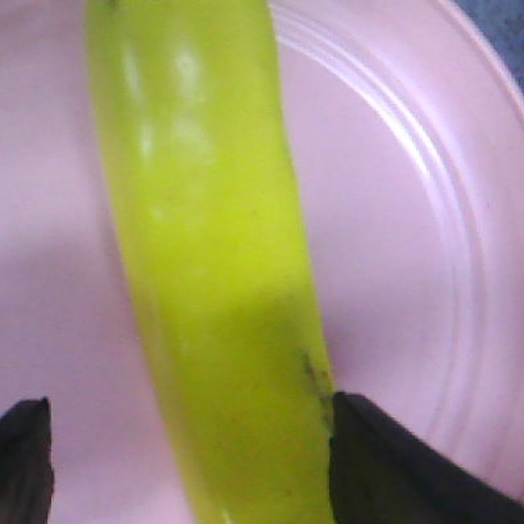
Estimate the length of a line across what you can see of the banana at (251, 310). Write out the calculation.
Actual span ≈ 3.6 cm
Edge pixels: (140, 329), (317, 299)
Apparent span = √((317 - 140)² + (329 - 299)²) = 180 px
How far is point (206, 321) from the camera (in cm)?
12.2
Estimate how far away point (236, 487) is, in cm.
12.8
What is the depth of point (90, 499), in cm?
15.8
